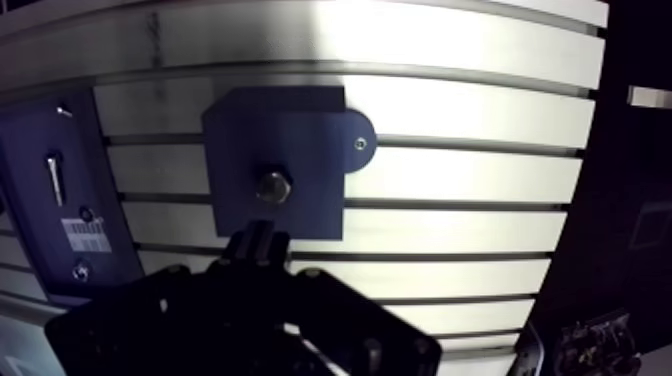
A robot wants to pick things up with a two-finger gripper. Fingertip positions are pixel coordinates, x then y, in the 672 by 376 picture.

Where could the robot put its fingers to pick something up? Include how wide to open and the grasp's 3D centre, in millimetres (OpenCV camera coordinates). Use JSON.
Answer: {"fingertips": [[46, 176], [71, 180]], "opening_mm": 30, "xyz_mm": [-235, -17, 269]}

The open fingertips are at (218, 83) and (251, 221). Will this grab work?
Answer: Yes

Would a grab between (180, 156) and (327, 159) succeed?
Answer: No

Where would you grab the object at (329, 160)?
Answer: [[249, 222], [255, 81]]

